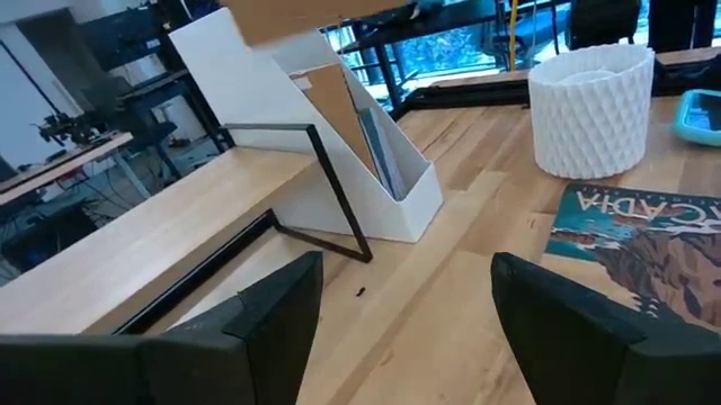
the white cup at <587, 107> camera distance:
390 mm
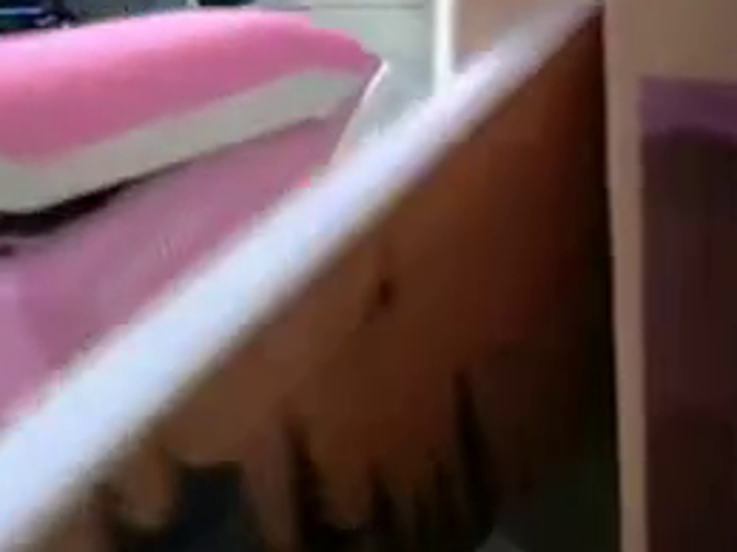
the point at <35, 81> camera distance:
149 mm
